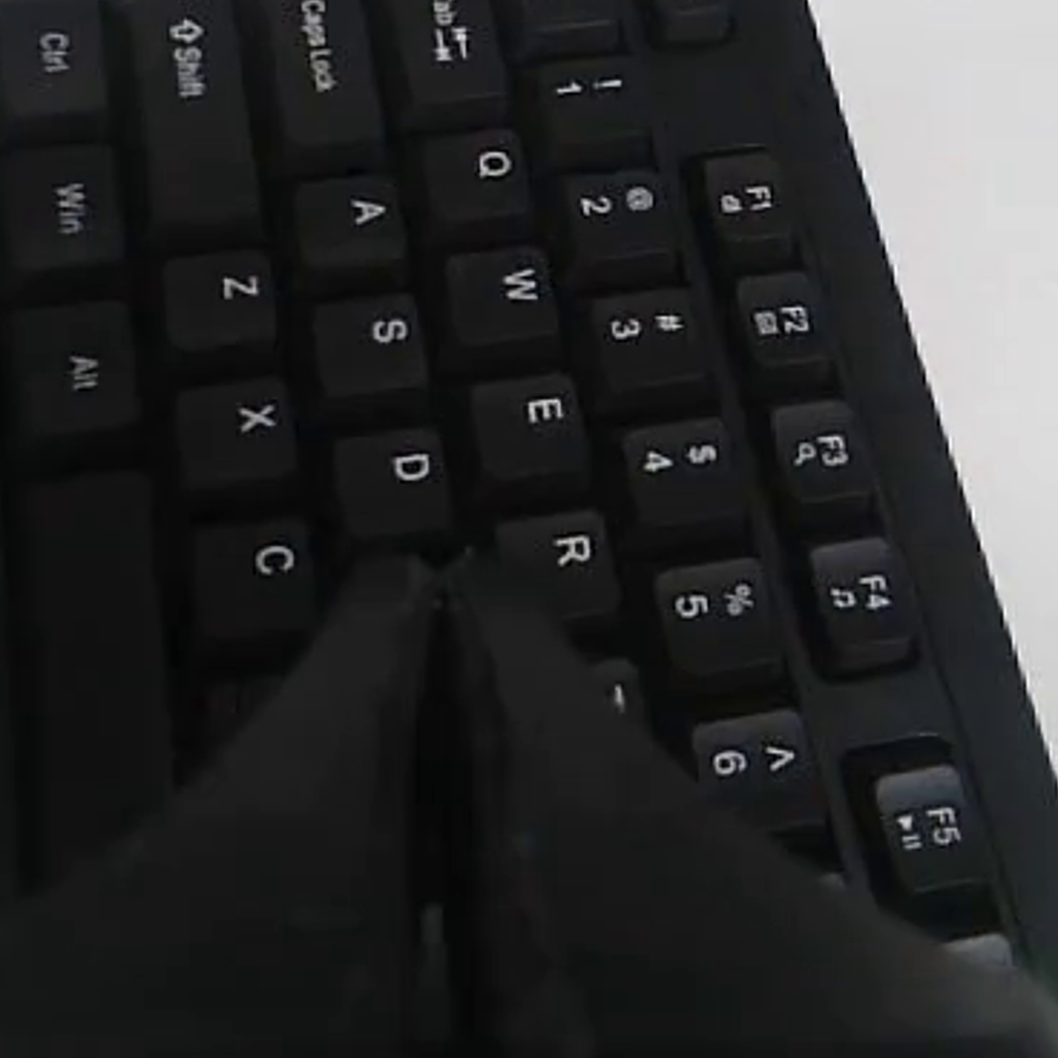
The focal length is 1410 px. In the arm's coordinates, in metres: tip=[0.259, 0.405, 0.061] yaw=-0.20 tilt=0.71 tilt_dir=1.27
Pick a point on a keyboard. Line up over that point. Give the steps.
Keyboard: at (283, 268)
Where the gripper would land: (368, 778)
Offset right in the picture ≈ -0.014 m
Offset up in the picture ≈ 0.066 m
Picture right, in the arm's axes = (cos(yaw), sin(yaw)) = (cos(-0.20), sin(-0.20)) = (0.980, -0.199)
Picture up, in the arm's axes = (-sin(yaw), cos(yaw)) = (0.199, 0.980)
Move = offset right · picture right + offset up · picture up = -0.014 · (0.980, -0.199) + 0.066 · (0.199, 0.980) = (-0.001, 0.067) m
New position = tip + move = (0.259, 0.405) + (-0.001, 0.067) = (0.258, 0.472) m
Distance to move = √((-0.001)² + 0.067²) = 0.067 m
Lined up to begin with (within 0.02 m)? 0.067 ≥ 0.02, so no
